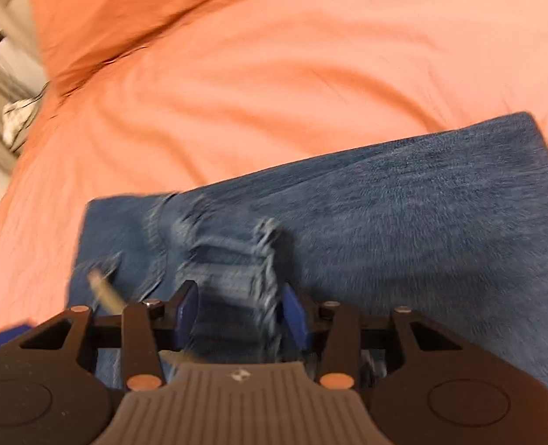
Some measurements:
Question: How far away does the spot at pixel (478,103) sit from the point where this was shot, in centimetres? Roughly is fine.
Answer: about 19 cm

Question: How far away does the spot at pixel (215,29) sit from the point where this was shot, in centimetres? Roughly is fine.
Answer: about 41 cm

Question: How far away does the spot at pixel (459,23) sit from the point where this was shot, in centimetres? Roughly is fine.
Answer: about 21 cm

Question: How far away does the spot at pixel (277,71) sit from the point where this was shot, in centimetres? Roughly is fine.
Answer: about 30 cm

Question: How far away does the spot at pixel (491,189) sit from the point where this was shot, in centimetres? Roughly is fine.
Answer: about 16 cm

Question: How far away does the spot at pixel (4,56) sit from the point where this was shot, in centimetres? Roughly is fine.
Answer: about 99 cm

